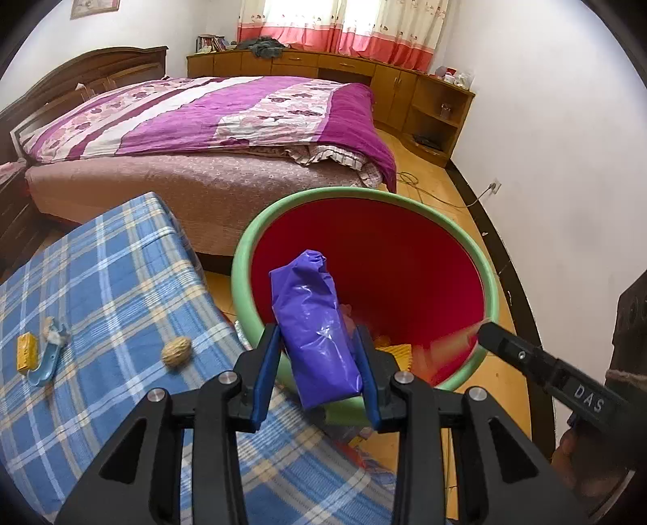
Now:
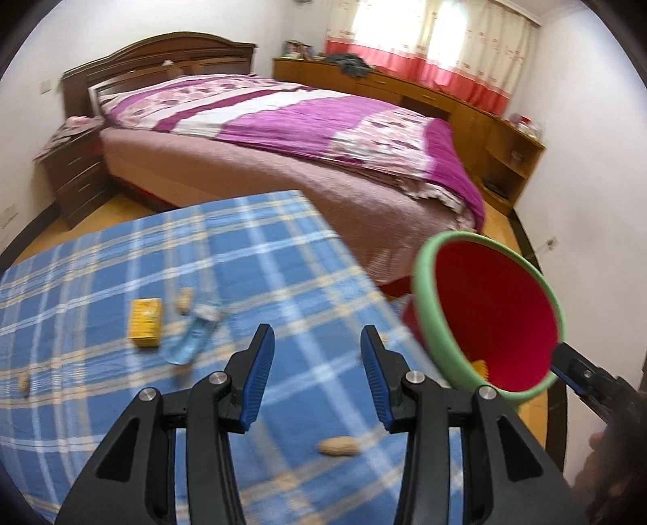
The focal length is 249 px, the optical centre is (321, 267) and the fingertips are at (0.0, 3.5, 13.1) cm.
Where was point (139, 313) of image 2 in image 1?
[20, 347]
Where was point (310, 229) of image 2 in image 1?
[148, 231]
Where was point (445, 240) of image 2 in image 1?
[295, 202]
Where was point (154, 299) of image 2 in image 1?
[27, 333]
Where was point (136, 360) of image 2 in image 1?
[27, 388]
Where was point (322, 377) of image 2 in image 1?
[133, 388]
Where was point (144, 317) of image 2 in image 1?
[22, 350]
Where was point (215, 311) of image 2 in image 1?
[58, 335]
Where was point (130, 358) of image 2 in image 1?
[24, 387]
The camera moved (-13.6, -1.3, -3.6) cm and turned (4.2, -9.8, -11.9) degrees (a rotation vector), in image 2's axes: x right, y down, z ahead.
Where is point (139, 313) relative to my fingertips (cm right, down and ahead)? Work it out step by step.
Same point in image 1: (20, 347)
Lens distortion: too large to triangulate
Depth: about 17.1 cm
Right of the camera: about -15.7 cm
Down from the camera: about 4.0 cm
From the fingertips = (right, down, depth) - fingertips = (-15.7, 4.0, 17.1) - (0.0, 3.5, 13.1) = (-15.7, 0.5, 4.0) cm
Would the fingertips close on that exact spot? no
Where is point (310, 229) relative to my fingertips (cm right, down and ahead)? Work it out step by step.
Same point in image 1: (148, 231)
Lens distortion: too large to triangulate
Depth: about 31.0 cm
Right of the camera = (x - centre x) * depth / focal length = (310 - 321) * 31.0 / 249 = -1.4 cm
Down from the camera = (y - centre y) * depth / focal length = (229 - 267) * 31.0 / 249 = -4.7 cm
From the fingertips = (right, down, depth) - fingertips = (-1.4, -4.7, 31.0) - (0.0, 3.5, 13.1) = (-1.4, -8.2, 17.9) cm
Would the fingertips close on that exact spot? no
